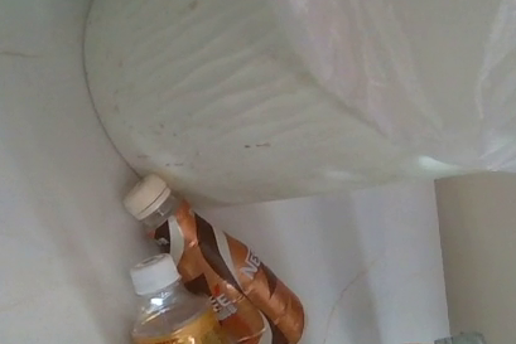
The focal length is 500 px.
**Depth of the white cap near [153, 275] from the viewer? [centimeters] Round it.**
32 cm

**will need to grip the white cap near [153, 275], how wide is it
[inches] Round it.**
1 in

